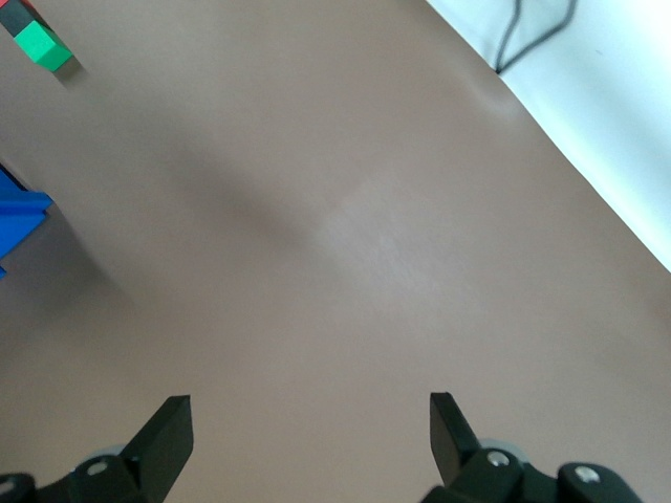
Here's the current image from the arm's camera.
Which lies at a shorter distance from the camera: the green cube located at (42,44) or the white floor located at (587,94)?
green cube
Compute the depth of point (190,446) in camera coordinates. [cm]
14.6
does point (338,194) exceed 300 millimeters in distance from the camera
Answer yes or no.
Yes
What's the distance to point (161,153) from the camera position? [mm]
539
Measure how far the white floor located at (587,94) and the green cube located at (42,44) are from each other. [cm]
70.4
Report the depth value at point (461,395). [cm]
58.7
